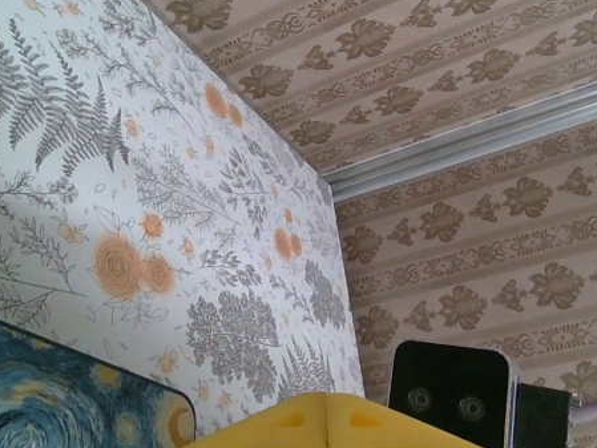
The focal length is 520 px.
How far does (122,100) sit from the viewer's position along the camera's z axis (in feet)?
1.374

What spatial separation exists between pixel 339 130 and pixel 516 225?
303 millimetres

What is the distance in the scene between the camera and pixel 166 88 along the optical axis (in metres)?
0.484

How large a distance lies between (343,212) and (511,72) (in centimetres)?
35.0

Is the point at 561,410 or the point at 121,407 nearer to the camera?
the point at 561,410

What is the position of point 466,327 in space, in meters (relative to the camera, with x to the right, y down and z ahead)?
(0.246, 0.152, 0.750)

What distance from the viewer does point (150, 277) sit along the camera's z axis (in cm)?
38.8

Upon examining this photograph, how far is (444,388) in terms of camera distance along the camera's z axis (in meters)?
0.177

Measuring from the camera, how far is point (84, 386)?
0.696 ft

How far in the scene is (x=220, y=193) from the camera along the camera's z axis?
0.520 metres

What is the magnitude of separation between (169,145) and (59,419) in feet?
0.987

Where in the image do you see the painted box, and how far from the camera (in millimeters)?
(8, 442), 178 millimeters

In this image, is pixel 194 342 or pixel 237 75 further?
pixel 237 75

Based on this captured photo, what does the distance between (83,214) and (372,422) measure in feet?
1.013

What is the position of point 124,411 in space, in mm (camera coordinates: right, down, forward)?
(-76, 82, 227)

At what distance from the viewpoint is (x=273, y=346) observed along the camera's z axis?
1.733 ft

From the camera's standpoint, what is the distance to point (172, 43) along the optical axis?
0.519 metres

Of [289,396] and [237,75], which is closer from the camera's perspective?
[289,396]
